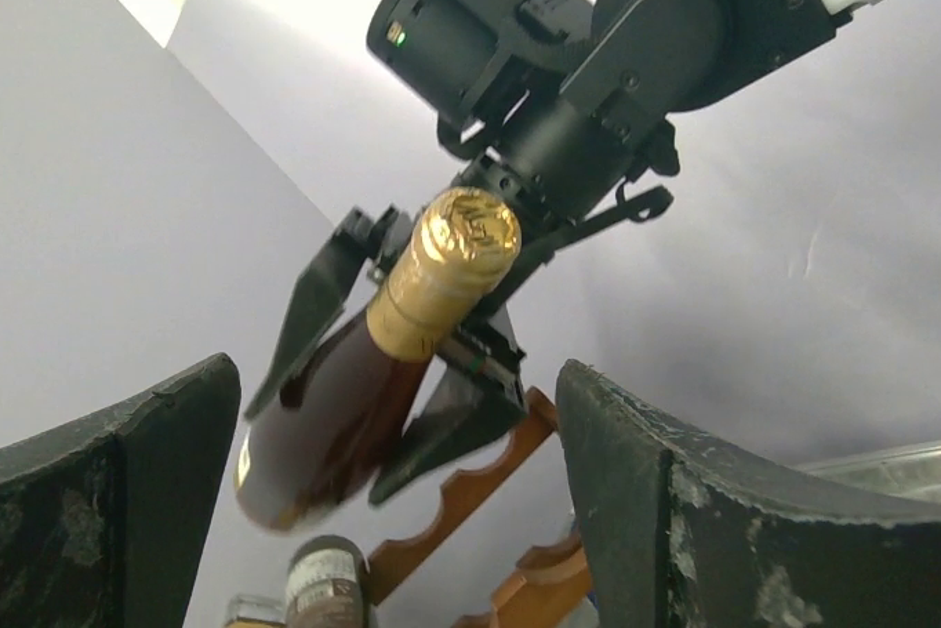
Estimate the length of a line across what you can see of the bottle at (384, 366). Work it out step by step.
Real size: about 3.9 cm
Opposite edges: (338, 329), (416, 393)
Size in the image = sqrt((416 - 338)^2 + (393 - 329)^2) = 101 px
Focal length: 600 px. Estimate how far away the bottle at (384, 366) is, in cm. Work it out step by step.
Distance from the camera = focal length * real size / size in the image = 600 * 3.9 / 101 = 23.2 cm
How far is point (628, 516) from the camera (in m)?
0.10
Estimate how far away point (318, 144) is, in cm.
77.1
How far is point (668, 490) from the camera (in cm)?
8.3
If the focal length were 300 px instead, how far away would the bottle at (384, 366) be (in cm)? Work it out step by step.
Distance from the camera = focal length * real size / size in the image = 300 * 3.9 / 101 = 11.6 cm
